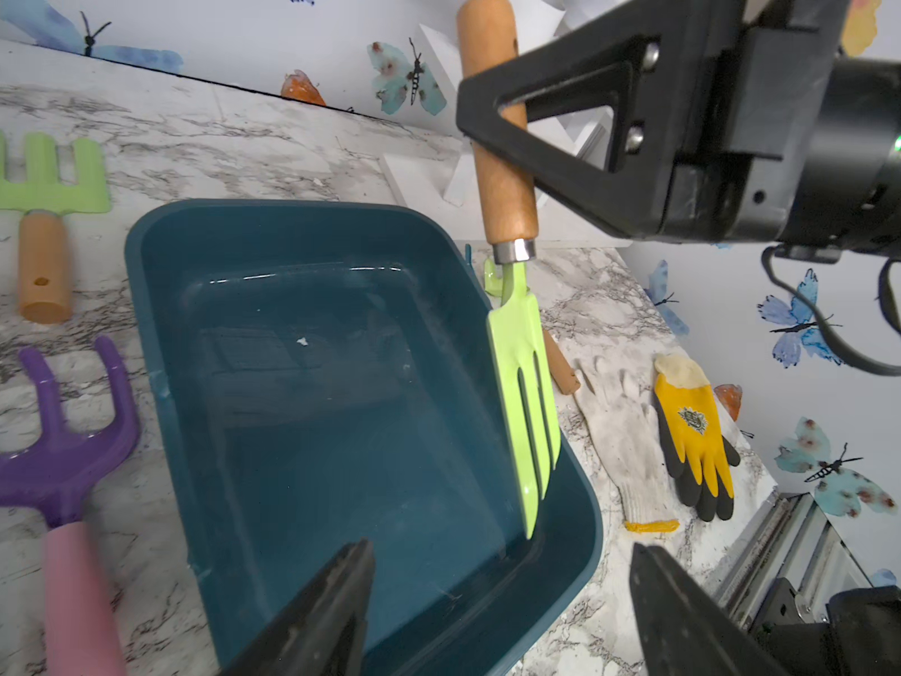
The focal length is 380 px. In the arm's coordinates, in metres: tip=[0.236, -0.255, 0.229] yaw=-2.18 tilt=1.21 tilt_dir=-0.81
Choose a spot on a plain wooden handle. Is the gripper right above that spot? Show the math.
Plain wooden handle: pixel (485, 24)
Going straight down, the gripper lands at: (341, 633)
Offset right in the image ≈ -0.039 m, ignoring height (the point only appears right of the landing spot because of the viewpoint)
Offset up in the image ≈ 0.120 m
Image right, in the arm's axes = (cos(yaw), sin(yaw)) = (cos(-2.18), sin(-2.18)) = (-0.572, -0.820)
Image up, in the arm's axes = (-sin(yaw), cos(yaw)) = (0.820, -0.572)
Move = offset right × image right + offset up × image up = -0.039 × (-0.572, -0.820) + 0.120 × (0.820, -0.572) = (0.121, -0.037) m
Target = tip + move = (0.236, -0.255) + (0.121, -0.037) = (0.357, -0.292) m
Length of the move = √(0.121² + (-0.037)²) = 0.127 m
Lined up (within 0.02 m)? 0.127 ≥ 0.02, so no
